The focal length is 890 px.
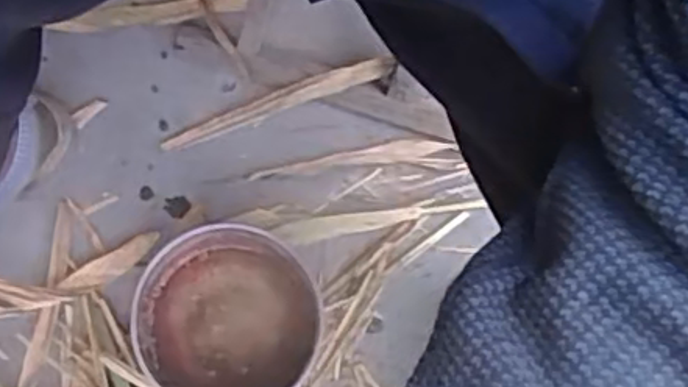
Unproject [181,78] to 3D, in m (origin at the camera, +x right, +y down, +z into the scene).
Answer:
(-0.166, -0.117, 0.886)

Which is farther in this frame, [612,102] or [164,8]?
[164,8]

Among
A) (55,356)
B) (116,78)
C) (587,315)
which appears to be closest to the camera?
(587,315)

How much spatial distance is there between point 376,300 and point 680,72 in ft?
1.89

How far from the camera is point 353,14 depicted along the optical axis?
91.6cm

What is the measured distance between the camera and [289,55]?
35.72 inches

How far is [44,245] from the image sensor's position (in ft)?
2.68

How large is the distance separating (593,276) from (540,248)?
0.115 feet

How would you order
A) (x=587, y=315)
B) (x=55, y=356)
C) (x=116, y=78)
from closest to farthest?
(x=587, y=315) → (x=55, y=356) → (x=116, y=78)

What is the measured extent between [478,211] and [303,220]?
170 millimetres

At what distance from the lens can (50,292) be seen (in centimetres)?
78.2

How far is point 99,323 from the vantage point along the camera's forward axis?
2.606ft

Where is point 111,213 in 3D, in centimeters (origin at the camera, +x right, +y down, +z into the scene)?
(-22.6, 1.9, 84.4)

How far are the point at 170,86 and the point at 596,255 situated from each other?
65.6cm

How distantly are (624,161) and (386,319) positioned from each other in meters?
0.56

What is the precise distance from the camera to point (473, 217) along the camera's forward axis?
879mm

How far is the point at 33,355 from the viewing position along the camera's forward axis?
2.511ft

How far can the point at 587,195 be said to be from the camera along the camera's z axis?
31.9 cm

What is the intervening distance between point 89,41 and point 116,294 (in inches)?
10.33

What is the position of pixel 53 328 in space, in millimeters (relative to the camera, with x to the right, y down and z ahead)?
(-266, 124, 796)

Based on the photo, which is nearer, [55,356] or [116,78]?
[55,356]

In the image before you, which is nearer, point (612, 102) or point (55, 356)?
point (612, 102)

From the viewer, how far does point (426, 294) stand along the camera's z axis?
872 millimetres
